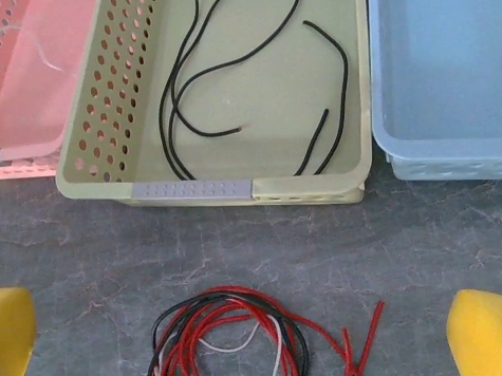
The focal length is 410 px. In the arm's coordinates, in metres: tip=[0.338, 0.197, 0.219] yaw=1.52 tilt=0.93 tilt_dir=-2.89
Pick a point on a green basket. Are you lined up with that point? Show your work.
Green basket: pixel (194, 189)
Going straight down, the gripper lands at: (358, 327)
Error right in the image ≈ -0.075 m
Error up in the image ≈ 0.073 m
Image right, in the arm's axes = (cos(yaw), sin(yaw)) = (cos(1.52), sin(1.52)) = (0.051, 0.999)
Image up, in the arm's axes = (-sin(yaw), cos(yaw)) = (-0.999, 0.051)
Move = error right × image right + error up × image up = -0.075 × (0.051, 0.999) + 0.073 × (-0.999, 0.051) = (-0.077, -0.071) m
New position = tip + move = (0.338, 0.197) + (-0.077, -0.071) = (0.261, 0.126) m
Distance to move = √((-0.077)² + (-0.071)²) = 0.105 m
Lined up (within 0.02 m)? 0.105 ≥ 0.02, so no
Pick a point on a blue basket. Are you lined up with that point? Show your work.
Blue basket: pixel (449, 157)
Going straight down, the gripper lands at: (358, 327)
Error right in the image ≈ 0.061 m
Error up in the image ≈ 0.073 m
Image right, in the arm's axes = (cos(yaw), sin(yaw)) = (cos(1.52), sin(1.52)) = (0.051, 0.999)
Image up, in the arm's axes = (-sin(yaw), cos(yaw)) = (-0.999, 0.051)
Move = error right × image right + error up × image up = 0.061 × (0.051, 0.999) + 0.073 × (-0.999, 0.051) = (-0.070, 0.065) m
New position = tip + move = (0.338, 0.197) + (-0.070, 0.065) = (0.268, 0.262) m
Distance to move = √((-0.070)² + 0.065²) = 0.096 m
Lined up (within 0.02 m)? 0.096 ≥ 0.02, so no
